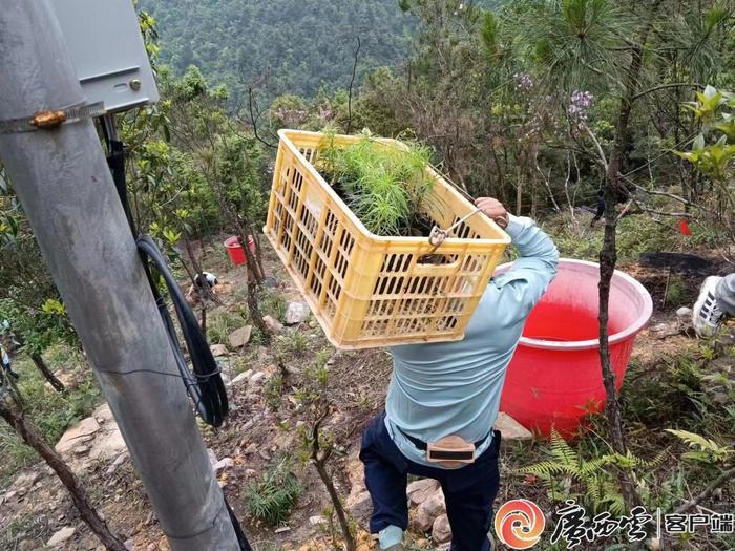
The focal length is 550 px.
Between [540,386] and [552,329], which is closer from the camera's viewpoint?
[540,386]

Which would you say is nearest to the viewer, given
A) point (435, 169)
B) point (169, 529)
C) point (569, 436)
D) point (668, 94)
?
point (169, 529)

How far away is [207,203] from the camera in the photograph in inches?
428

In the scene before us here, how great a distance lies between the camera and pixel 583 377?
8.54ft

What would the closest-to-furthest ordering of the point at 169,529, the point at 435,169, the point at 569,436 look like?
the point at 169,529 → the point at 435,169 → the point at 569,436

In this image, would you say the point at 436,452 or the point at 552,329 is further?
the point at 552,329

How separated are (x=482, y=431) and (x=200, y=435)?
3.38 ft

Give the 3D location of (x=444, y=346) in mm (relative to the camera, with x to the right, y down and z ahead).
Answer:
(231, 214, 1637)

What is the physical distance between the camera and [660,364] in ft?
10.2

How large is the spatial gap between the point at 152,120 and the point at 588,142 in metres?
6.98

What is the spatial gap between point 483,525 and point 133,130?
2706mm

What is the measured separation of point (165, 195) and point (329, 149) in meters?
2.99

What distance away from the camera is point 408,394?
1.85 m

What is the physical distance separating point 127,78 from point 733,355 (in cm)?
298

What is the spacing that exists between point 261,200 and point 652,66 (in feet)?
25.6

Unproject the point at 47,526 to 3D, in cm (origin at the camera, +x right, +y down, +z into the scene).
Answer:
(-197, 155, 336)

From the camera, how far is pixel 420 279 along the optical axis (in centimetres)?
135

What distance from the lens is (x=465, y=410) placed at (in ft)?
6.01

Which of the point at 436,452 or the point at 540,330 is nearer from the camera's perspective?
the point at 436,452

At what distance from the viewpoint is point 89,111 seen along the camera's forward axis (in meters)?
0.95

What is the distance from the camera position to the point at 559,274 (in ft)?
10.1

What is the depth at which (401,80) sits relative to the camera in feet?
36.3

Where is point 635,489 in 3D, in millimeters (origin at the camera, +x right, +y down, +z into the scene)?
(956, 763, 1946)
